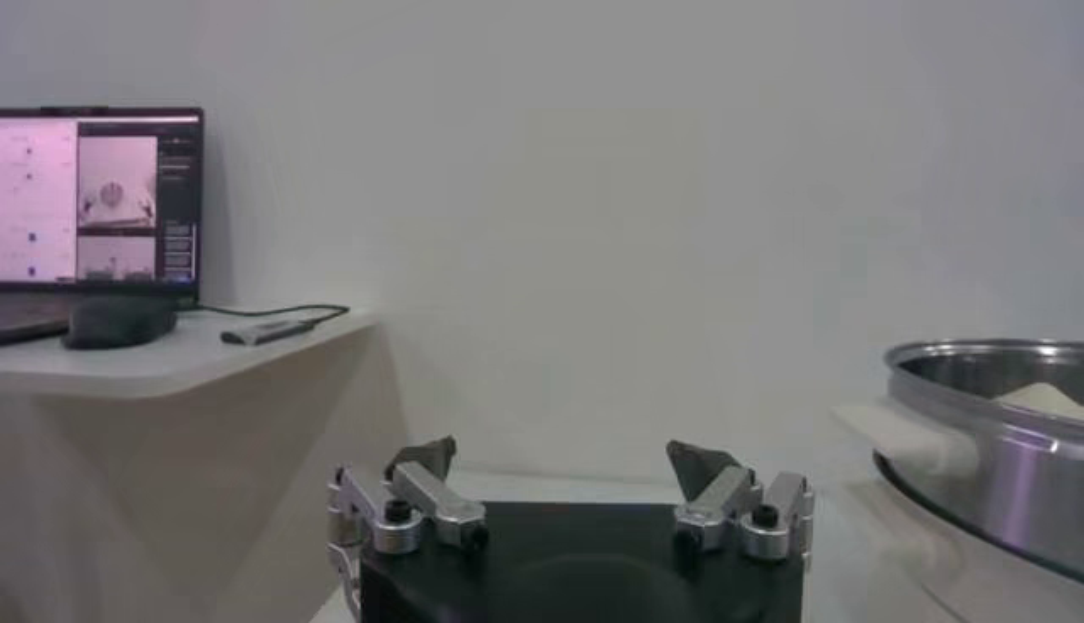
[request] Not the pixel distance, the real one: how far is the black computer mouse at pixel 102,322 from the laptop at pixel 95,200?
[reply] Approx. 336 mm.
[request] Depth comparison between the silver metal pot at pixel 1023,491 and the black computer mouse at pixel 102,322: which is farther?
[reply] The black computer mouse.
